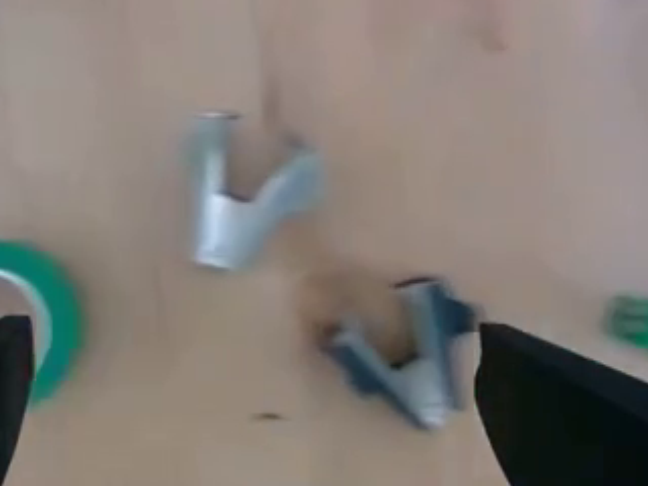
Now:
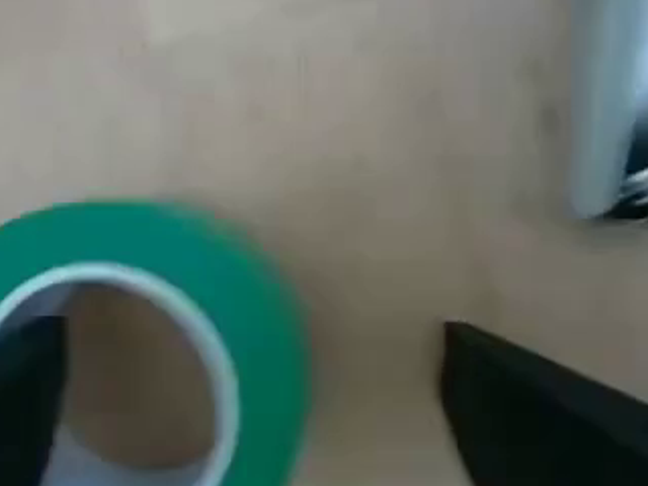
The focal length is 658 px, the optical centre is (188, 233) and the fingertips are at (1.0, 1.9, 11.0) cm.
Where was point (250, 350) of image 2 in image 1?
[57, 310]
